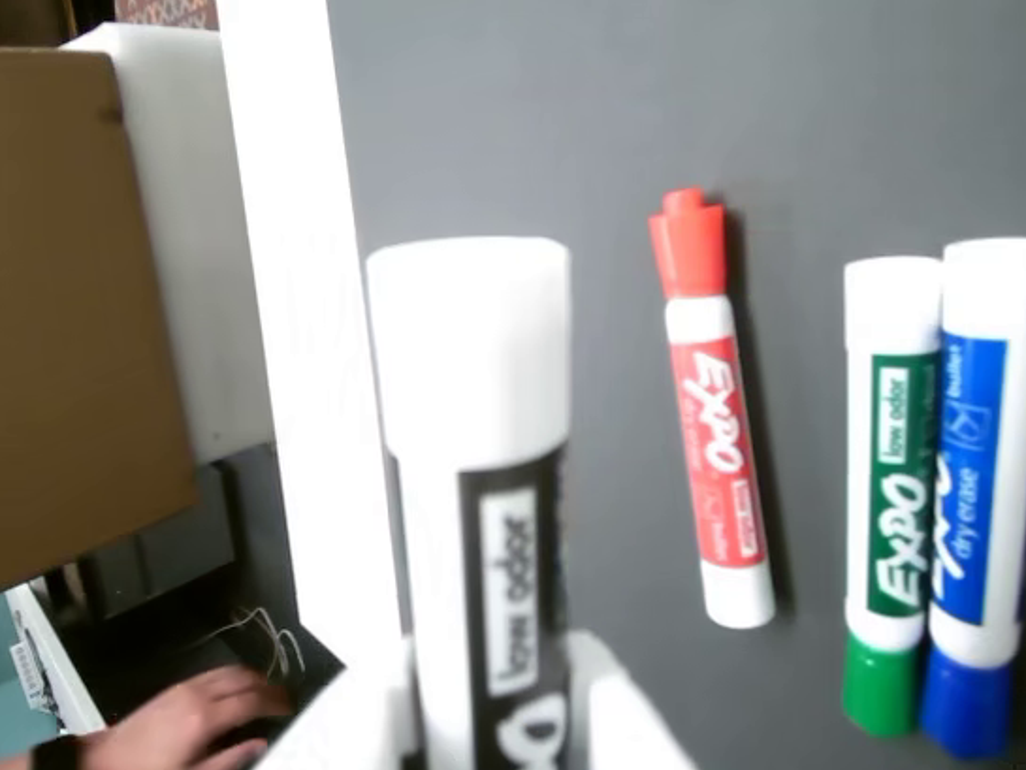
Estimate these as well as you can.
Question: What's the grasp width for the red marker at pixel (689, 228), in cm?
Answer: approx. 1.7 centimetres

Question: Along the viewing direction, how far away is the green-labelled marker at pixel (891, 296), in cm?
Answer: approx. 14.2 centimetres

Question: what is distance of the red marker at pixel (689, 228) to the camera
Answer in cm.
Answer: approx. 17.2 centimetres

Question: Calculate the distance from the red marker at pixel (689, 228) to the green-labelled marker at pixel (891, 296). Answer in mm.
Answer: approx. 50 millimetres

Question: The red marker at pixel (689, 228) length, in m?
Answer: approx. 0.122 metres

